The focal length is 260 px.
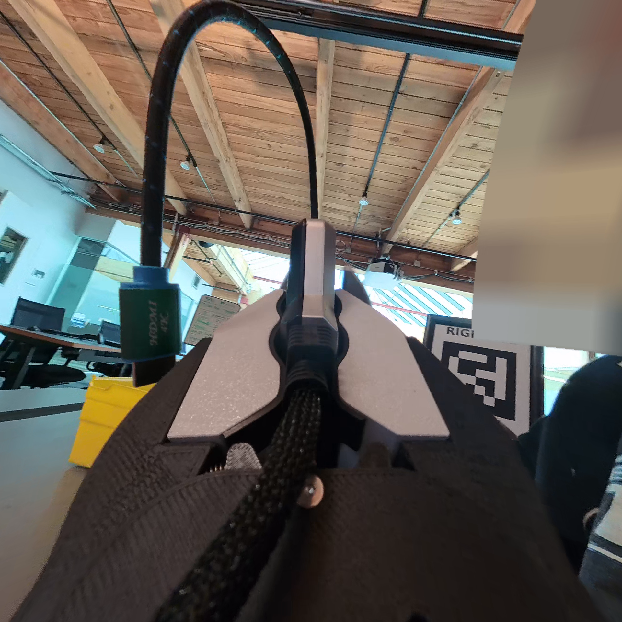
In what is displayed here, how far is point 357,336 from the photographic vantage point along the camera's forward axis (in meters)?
0.09

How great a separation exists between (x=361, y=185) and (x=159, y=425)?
3.86 metres

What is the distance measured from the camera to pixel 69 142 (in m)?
3.80

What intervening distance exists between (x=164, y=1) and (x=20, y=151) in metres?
3.19

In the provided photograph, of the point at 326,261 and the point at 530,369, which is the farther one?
the point at 530,369

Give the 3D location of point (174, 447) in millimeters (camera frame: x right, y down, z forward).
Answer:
(-32, 32, 61)

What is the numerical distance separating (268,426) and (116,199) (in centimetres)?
625.3

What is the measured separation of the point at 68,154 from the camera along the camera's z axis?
3.83m

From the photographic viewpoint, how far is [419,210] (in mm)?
3707

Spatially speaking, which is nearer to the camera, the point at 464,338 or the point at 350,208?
the point at 464,338

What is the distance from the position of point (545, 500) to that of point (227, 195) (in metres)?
4.92

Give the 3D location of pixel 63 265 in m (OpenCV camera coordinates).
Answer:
(-4.505, -0.824, 4.759)

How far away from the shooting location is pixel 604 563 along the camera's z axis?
0.17m

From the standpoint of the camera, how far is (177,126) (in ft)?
10.65

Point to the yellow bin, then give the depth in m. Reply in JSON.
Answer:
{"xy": [101, 420], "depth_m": 0.336}

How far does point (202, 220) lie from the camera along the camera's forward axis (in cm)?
493.4

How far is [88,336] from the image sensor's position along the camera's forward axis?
2394mm

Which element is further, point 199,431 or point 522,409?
point 522,409
